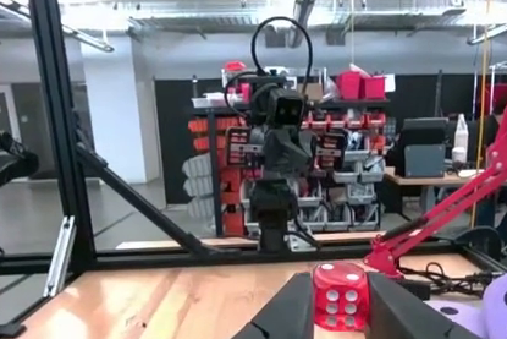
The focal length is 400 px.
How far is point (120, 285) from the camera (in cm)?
64.6
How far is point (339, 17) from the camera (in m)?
4.398
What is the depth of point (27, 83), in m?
4.410
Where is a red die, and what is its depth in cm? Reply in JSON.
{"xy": [340, 282], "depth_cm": 9.7}
